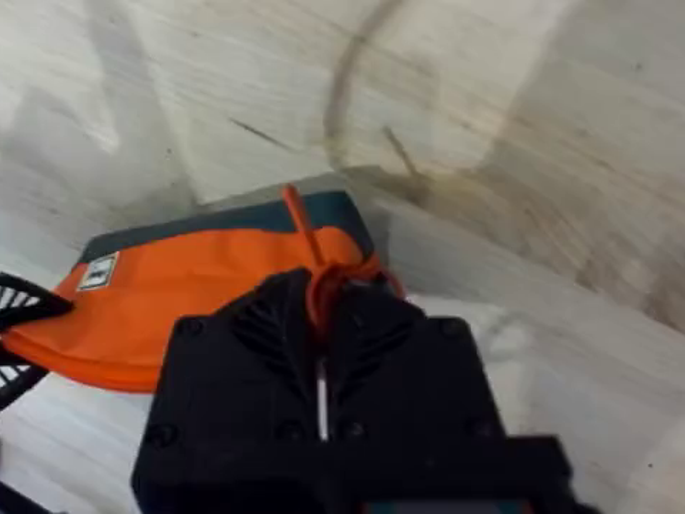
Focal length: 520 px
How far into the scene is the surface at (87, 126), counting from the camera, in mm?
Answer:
311
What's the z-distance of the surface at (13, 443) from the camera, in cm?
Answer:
47.6
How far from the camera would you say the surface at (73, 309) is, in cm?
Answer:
27.6
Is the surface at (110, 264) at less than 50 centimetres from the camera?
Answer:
yes
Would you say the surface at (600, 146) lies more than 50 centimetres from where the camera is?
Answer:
no
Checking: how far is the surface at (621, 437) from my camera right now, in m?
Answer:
0.296
